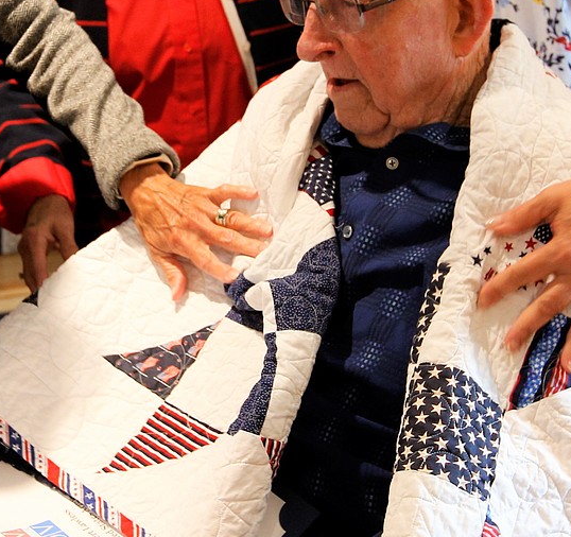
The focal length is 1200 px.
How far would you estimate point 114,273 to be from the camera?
72.1 inches

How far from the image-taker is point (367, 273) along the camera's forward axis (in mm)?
1641

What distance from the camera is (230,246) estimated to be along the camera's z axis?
1.78 meters

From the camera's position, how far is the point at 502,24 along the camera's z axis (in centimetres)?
169

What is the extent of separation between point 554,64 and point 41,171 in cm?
89

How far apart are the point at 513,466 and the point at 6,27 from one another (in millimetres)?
1122

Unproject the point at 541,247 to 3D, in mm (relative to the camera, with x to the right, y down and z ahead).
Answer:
(302, -26, 1457)

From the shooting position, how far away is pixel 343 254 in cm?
168

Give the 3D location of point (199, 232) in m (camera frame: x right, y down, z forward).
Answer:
(-0.13, -0.05, 1.80)

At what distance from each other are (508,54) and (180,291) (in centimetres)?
59

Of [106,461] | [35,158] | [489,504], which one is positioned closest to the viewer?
[489,504]

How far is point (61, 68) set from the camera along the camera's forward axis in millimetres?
1987

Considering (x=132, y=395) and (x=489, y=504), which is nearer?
(x=489, y=504)

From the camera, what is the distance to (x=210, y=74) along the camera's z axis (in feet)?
7.51

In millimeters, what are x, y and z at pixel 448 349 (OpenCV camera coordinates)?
(191, 94, 1456)

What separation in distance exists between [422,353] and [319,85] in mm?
529

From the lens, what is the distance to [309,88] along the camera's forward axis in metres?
1.84

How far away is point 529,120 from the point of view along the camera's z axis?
1547 mm

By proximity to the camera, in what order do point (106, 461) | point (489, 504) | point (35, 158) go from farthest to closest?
point (35, 158)
point (106, 461)
point (489, 504)

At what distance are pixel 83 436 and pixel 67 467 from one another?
0.05 metres

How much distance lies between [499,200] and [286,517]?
1.62 ft

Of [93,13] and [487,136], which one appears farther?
[93,13]
